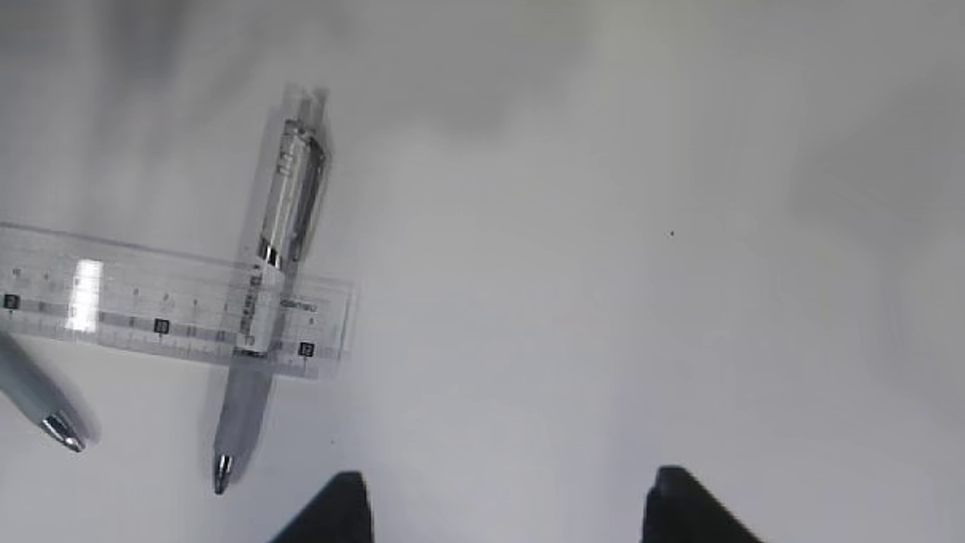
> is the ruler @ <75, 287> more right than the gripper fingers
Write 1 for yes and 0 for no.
0
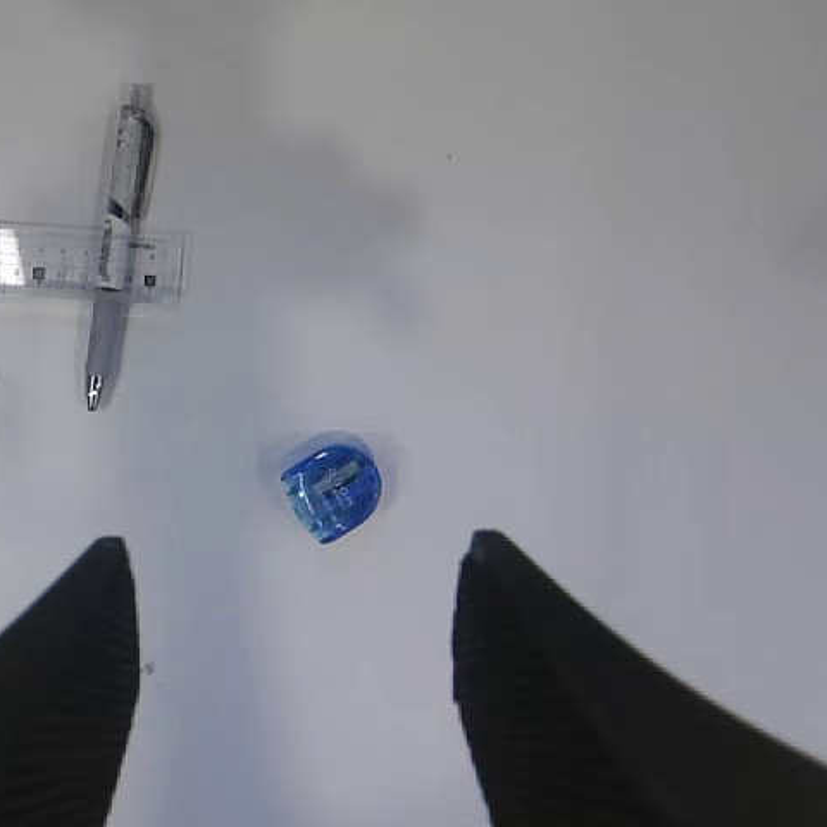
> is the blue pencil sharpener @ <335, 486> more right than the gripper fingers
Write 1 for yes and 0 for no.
1
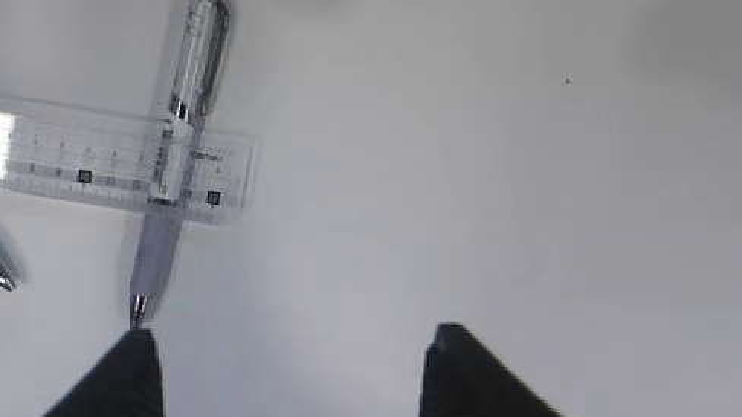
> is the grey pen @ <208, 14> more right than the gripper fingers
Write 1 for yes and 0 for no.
0
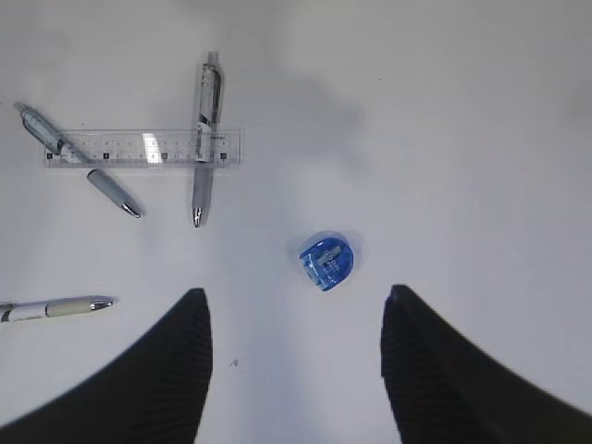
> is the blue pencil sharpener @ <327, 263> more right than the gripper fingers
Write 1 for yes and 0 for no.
1
